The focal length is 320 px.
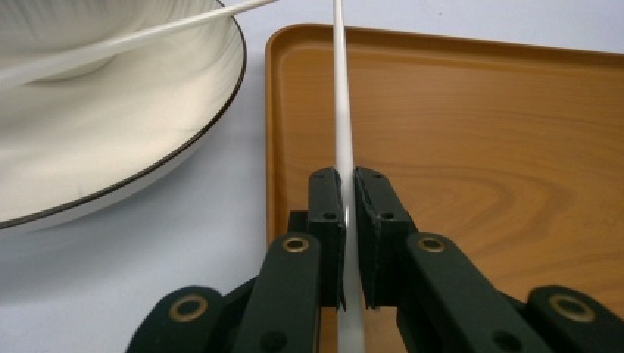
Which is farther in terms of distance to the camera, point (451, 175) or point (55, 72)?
point (451, 175)

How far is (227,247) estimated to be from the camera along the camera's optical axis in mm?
123

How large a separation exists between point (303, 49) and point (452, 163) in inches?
4.49

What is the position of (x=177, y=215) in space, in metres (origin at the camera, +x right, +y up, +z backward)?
(-0.054, -0.016, -0.128)

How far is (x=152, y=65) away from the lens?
6.53 inches

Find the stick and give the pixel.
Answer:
(342, 111)

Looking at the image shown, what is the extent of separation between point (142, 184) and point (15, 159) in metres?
0.065

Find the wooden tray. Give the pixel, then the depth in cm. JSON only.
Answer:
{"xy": [471, 147], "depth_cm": 17.4}

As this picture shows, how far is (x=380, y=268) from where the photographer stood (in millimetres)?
76

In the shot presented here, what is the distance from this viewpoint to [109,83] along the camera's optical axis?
15.5cm

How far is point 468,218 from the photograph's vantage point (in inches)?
5.70

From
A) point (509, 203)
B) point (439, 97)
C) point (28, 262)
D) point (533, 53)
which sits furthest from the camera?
point (533, 53)

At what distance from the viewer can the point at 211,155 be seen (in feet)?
0.486

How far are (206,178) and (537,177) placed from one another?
0.169 m

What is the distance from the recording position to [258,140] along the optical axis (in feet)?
0.517

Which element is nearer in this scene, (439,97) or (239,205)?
(239,205)

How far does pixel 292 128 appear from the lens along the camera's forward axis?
0.160 metres

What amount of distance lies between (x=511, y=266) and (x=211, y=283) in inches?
4.81

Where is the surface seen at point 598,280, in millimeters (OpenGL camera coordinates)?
(124, -45, -136)
